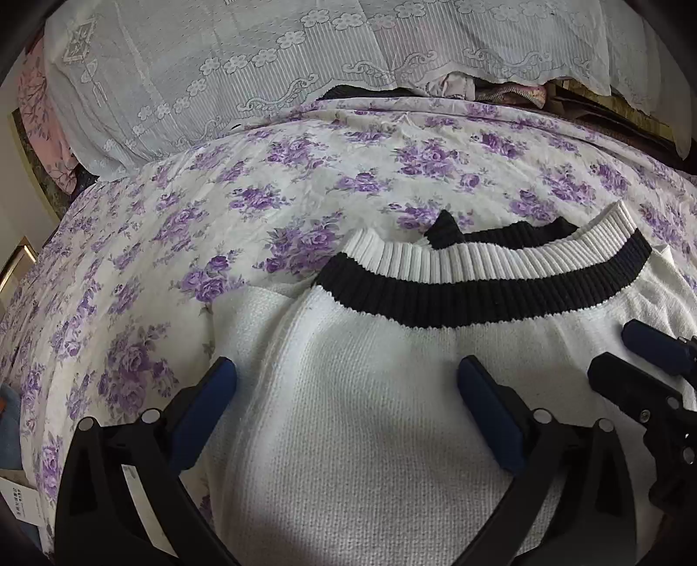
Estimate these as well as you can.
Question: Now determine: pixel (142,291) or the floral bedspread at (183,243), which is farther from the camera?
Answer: the floral bedspread at (183,243)

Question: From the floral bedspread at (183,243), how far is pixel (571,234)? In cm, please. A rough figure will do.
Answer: 33 cm

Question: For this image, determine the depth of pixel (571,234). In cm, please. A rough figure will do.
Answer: 15 cm

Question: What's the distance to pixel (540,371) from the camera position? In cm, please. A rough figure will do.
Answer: 9 cm

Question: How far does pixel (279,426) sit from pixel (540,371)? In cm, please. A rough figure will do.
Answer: 11 cm

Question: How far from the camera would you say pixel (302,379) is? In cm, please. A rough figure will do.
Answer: 10 cm

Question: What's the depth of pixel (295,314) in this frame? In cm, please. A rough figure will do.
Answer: 12 cm

